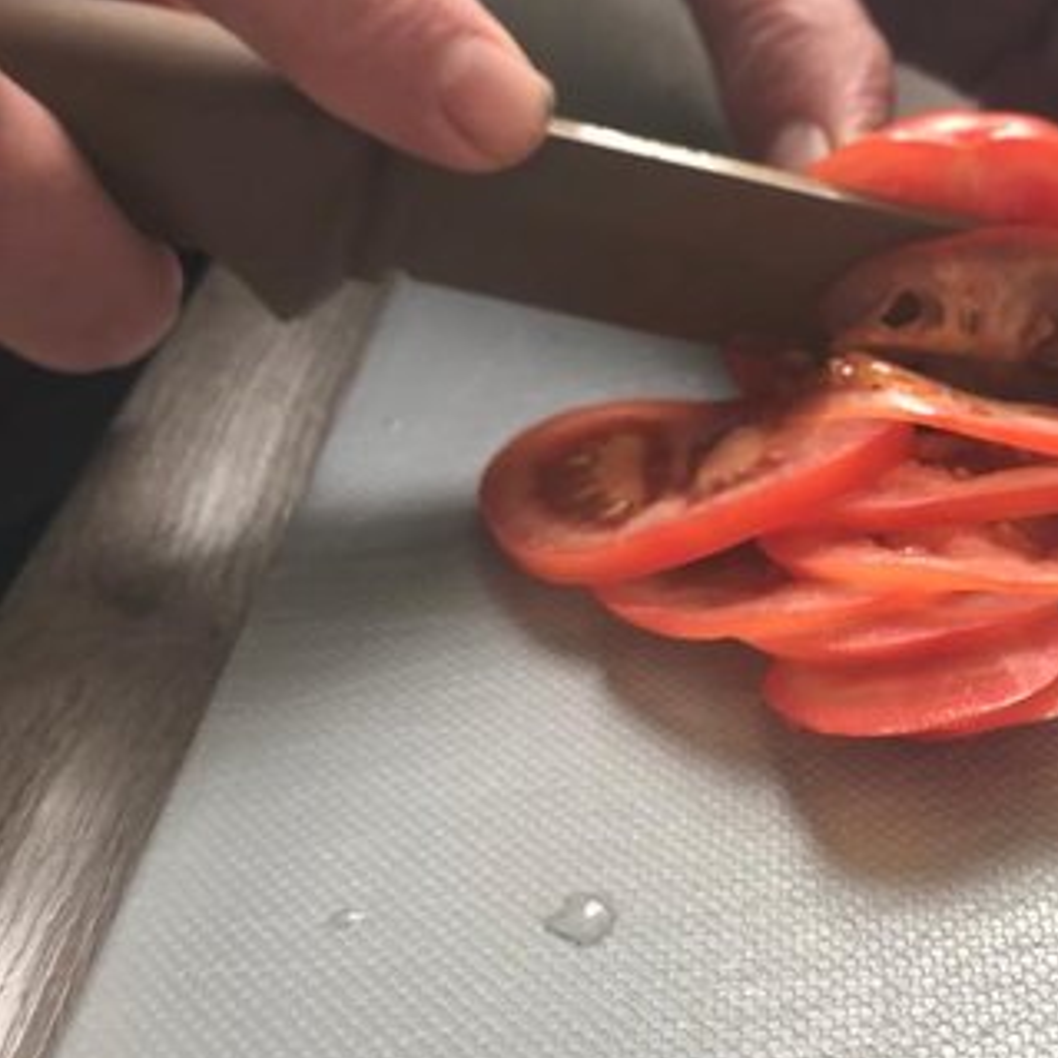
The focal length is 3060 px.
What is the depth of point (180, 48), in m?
0.396
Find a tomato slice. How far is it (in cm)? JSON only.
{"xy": [999, 555], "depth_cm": 39.4}
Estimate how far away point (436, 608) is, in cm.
40.7
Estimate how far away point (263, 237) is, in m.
0.409
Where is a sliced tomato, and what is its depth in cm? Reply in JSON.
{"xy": [668, 482], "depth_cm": 42.4}
